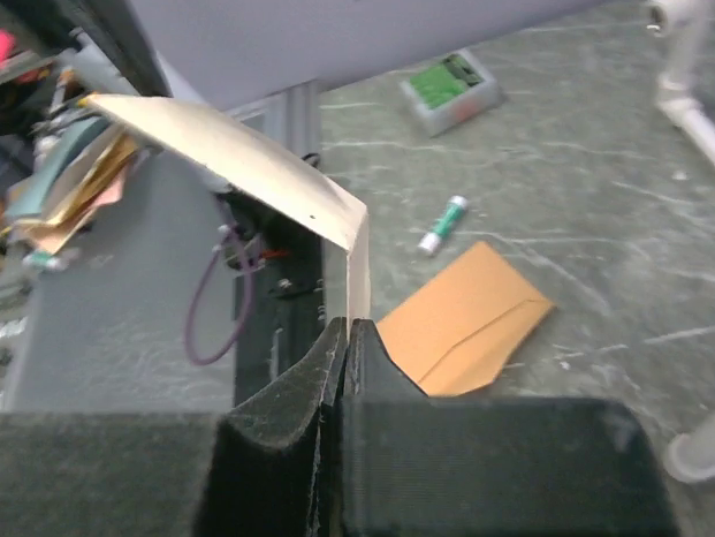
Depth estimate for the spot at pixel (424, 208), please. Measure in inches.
25 inches from the camera.
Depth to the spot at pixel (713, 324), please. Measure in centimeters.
Estimated at 47 centimeters.
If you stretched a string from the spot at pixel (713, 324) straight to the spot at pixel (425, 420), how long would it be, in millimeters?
Approximately 555 millimeters.
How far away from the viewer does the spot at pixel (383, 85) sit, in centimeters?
Roughly 78 centimeters from the viewpoint.
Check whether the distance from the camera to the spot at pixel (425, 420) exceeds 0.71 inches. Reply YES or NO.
YES
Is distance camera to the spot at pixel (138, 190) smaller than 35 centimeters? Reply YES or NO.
NO
